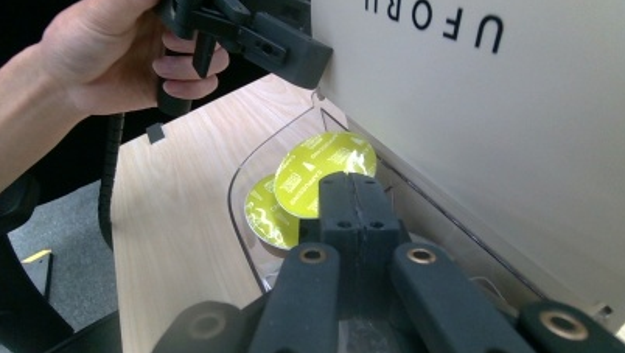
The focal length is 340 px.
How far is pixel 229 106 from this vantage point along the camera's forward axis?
481mm

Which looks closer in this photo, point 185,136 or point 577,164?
point 577,164

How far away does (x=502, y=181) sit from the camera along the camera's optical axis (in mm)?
100

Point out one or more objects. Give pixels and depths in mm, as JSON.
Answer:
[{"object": "lid", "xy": [492, 126], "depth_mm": 97}]

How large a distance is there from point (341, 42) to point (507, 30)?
83 mm

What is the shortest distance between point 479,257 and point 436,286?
75 mm

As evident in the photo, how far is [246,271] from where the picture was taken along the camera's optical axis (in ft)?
0.91

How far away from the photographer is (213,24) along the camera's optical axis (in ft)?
0.53

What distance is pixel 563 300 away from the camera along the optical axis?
95 mm

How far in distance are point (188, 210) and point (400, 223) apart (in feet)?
0.97

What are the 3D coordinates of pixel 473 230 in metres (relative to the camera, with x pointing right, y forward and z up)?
(0.058, 0.121, -0.020)

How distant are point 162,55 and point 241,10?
106mm

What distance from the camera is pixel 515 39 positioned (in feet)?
0.27

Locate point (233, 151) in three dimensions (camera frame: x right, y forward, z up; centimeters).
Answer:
(-9.2, 39.9, 2.9)

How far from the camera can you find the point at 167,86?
0.756ft

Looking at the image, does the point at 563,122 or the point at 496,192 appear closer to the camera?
the point at 563,122

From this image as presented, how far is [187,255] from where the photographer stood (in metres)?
0.30

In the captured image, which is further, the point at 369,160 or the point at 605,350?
the point at 369,160
